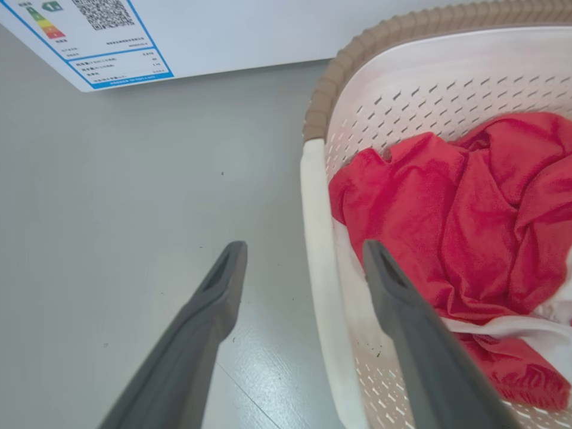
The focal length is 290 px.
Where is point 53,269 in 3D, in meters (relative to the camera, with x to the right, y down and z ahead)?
(-0.192, 0.045, 0.247)

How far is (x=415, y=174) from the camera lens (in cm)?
22.1

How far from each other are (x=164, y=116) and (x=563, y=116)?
33.1 centimetres

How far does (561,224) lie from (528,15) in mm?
125

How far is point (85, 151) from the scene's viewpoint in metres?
0.256

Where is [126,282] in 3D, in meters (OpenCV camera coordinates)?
(-0.131, 0.056, 0.245)

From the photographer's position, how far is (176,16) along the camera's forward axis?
18.6cm

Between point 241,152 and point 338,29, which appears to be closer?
point 338,29

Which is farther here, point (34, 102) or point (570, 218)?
point (34, 102)

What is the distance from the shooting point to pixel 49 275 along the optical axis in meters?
0.247

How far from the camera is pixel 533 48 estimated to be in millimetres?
145

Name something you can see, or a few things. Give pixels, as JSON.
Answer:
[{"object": "white handle", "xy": [317, 269]}]

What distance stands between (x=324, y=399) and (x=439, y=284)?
13.2cm

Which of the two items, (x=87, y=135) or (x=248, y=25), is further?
(x=87, y=135)

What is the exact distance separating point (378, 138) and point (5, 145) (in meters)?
0.320

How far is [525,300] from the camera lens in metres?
0.179

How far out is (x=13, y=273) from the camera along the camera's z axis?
0.247 meters

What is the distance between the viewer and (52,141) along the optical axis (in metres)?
0.258
